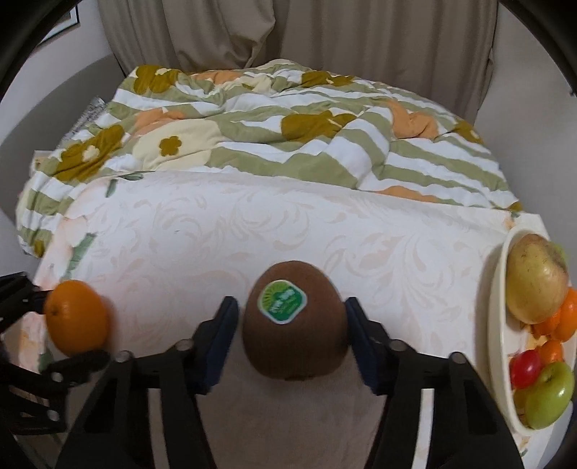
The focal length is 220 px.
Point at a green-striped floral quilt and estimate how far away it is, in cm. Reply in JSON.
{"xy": [288, 122], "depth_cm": 49.7}
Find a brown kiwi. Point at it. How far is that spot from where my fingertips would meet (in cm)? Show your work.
Where the fingertips would meet: at (291, 307), depth ≈ 12.9 cm
Brown kiwi: at (294, 320), depth ≈ 8.8 cm
Ahead = object depth - fingertip depth = 8.8 - 12.9 = -4.1 cm
Right of the fingertips ≈ 0.1 cm
Down from the fingertips ≈ -0.6 cm
Total distance = √(ahead² + right² + down²) = √((-4.1)² + 0.1² + (-0.6)²) = 4.1 cm
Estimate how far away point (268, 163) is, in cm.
45.3
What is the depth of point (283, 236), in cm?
15.5
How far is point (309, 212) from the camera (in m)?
0.165
